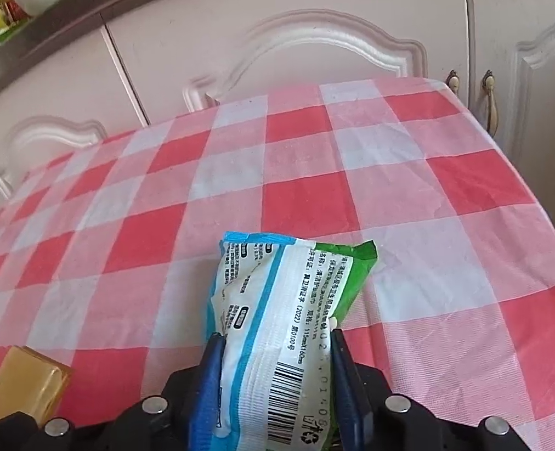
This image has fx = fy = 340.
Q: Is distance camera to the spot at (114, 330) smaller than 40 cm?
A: yes
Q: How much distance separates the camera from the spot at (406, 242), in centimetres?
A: Roughly 16.1 cm from the viewpoint.
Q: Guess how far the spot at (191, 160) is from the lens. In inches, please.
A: The camera is 11.0 in from the spot at (191, 160).
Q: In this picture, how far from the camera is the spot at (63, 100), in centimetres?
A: It's 36.4 cm away.
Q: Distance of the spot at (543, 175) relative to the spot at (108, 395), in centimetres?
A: Close to 61.8 cm.
